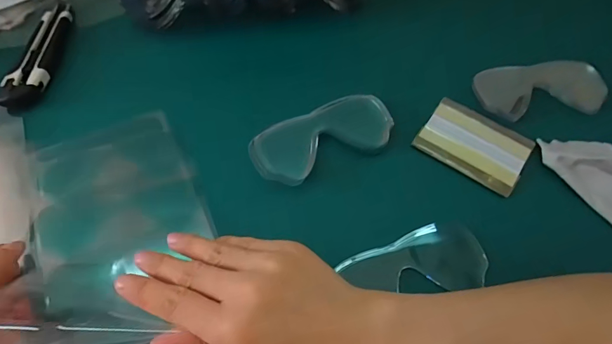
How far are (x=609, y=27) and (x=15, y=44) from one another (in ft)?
2.839

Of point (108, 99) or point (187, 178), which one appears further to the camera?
point (108, 99)

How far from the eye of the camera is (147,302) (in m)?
0.220

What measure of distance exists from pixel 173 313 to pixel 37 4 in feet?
1.559

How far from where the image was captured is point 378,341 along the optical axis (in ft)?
0.699

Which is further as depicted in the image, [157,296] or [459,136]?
[459,136]

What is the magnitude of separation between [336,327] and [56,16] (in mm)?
483

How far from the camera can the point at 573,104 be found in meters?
0.412

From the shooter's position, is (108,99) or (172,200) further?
(108,99)

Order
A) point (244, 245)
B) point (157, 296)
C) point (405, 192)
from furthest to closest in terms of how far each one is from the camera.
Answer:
point (405, 192)
point (244, 245)
point (157, 296)

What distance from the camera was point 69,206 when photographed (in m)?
0.350

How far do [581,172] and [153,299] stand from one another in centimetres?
38.1

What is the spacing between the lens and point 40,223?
338 mm

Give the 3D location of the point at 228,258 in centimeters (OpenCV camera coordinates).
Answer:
(-4.8, 5.4, 23.5)

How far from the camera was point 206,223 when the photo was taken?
0.341m

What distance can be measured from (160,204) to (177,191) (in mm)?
19

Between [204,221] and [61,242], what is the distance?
4.86 inches

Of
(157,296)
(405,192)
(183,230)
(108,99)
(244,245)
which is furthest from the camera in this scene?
(108,99)

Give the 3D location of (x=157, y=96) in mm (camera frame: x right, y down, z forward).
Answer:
(-203, -103, 516)

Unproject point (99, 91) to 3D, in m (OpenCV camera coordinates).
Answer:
(-0.256, -0.100, 0.470)

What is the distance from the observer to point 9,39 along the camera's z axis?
17.51 inches

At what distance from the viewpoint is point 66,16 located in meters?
0.457

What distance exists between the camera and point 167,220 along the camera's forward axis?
346 mm
